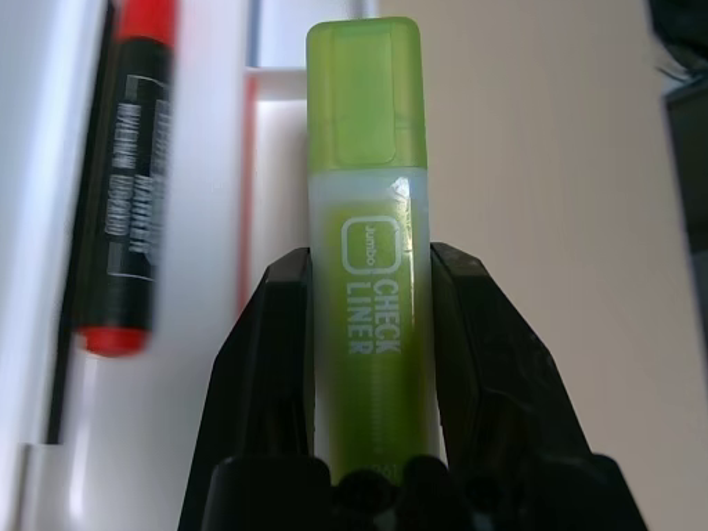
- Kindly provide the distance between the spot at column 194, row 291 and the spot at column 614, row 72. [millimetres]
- My estimate is 143 mm.
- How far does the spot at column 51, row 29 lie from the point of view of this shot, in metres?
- Its depth is about 0.154 m.
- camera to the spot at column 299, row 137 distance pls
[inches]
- Approximately 6.4 in.
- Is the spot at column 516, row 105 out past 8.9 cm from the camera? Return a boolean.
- True
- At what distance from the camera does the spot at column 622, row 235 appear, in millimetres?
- It's 157 mm away.
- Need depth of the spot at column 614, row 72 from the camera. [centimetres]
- Somewhere near 17.1 cm.
